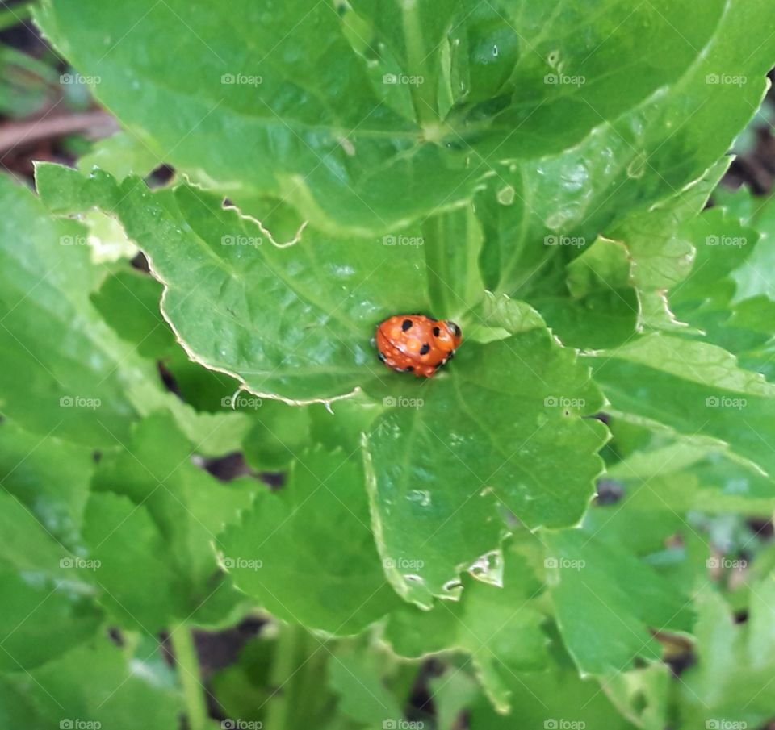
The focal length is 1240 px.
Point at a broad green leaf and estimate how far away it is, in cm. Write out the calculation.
Location: (265, 292)
Opposite edges: (39, 179), (439, 314)
Size in the image = √((439 − 39)² + (314 − 179)²) = 422 px
Physical size ≈ 3.5 cm
Depth = focal length × physical size ÷ size in the image = 1240 × 3.5 ÷ 422 = 10.3 cm
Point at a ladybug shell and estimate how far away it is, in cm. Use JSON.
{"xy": [416, 343], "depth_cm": 10.6}
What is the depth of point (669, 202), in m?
0.104
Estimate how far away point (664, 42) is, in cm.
8.8
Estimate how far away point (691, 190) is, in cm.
10.3
